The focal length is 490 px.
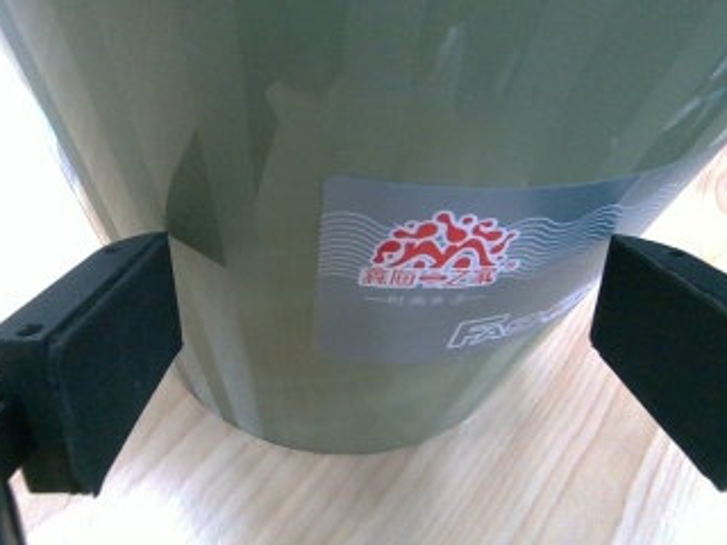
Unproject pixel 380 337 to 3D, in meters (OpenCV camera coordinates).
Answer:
(0.004, 0.015, 0.114)

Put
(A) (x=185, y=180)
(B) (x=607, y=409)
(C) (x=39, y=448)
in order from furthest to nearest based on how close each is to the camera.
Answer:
(B) (x=607, y=409), (A) (x=185, y=180), (C) (x=39, y=448)

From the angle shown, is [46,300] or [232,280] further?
[232,280]

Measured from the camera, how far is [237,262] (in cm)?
8.7

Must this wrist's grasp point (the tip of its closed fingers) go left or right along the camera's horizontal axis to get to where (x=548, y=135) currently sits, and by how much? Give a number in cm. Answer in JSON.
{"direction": "right", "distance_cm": 2.4}

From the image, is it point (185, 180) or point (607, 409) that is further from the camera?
point (607, 409)

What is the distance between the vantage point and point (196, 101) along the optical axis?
7.4 cm

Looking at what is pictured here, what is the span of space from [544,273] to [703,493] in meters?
0.145

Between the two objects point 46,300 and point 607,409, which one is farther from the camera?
point 607,409

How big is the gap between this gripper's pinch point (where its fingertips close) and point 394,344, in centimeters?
2.3

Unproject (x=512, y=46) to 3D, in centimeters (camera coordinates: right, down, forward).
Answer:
(1.6, -2.5, 5.4)

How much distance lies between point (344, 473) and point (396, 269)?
10.1 cm

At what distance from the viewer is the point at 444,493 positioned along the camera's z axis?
6.55 inches

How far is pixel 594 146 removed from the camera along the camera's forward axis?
0.256 ft

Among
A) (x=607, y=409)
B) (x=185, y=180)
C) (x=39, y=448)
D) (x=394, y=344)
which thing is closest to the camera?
(x=39, y=448)

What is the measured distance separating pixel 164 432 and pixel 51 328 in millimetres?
122

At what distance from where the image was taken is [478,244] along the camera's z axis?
0.090 meters

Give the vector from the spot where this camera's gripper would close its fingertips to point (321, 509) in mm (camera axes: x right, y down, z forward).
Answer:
(-17, 82, 51)

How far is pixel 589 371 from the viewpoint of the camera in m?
0.205

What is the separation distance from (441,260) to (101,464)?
65 mm

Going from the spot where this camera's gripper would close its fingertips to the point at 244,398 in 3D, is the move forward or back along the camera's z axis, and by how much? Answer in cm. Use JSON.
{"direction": "forward", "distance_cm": 4.2}

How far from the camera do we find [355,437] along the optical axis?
0.160 metres

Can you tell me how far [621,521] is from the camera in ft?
0.544

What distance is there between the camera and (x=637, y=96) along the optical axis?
0.072 metres

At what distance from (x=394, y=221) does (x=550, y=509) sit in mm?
134

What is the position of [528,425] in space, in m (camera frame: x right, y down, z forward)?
(0.062, 0.058, 0.186)

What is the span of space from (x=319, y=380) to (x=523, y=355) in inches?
2.52
